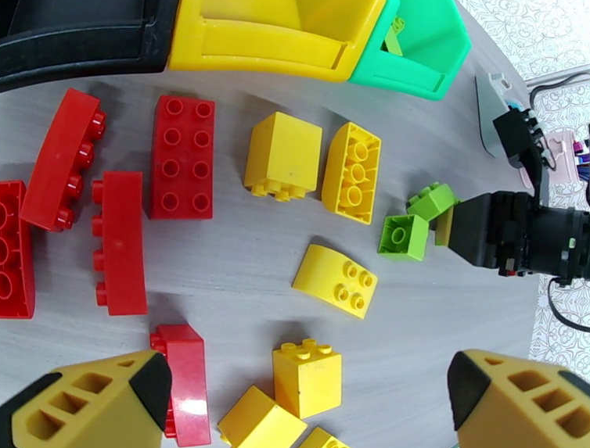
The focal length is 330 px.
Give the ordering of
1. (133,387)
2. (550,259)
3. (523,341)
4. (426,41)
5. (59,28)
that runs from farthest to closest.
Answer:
(523,341) > (426,41) > (550,259) > (59,28) > (133,387)

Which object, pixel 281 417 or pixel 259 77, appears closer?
pixel 281 417

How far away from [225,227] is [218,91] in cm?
8.6

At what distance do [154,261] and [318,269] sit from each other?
10.1 cm

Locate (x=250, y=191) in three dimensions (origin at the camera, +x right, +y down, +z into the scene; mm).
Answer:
(-26, -19, 196)

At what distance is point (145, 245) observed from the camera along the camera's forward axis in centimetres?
16.3

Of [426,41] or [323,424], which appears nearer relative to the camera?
[323,424]

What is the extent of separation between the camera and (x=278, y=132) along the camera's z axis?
6.92 inches

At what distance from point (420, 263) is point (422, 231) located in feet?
0.205

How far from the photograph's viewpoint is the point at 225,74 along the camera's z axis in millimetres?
194

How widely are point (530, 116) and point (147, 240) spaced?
1.039 ft

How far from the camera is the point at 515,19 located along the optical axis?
423mm

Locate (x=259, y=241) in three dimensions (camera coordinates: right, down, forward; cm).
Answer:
(-2.2, 1.0, 20.2)

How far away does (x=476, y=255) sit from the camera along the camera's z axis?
23.5 cm

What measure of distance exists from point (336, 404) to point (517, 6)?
68.1 cm

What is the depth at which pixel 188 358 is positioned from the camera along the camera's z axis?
0.141 metres

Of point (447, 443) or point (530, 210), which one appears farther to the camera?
point (447, 443)

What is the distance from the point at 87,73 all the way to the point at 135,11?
69 millimetres

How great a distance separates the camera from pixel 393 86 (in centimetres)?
22.9

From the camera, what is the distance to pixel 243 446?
15.0 centimetres

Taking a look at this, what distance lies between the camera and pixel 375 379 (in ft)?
0.822

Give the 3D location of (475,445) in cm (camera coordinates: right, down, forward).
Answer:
(5.1, 6.4, 6.5)

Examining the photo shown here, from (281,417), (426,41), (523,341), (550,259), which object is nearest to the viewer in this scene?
(281,417)
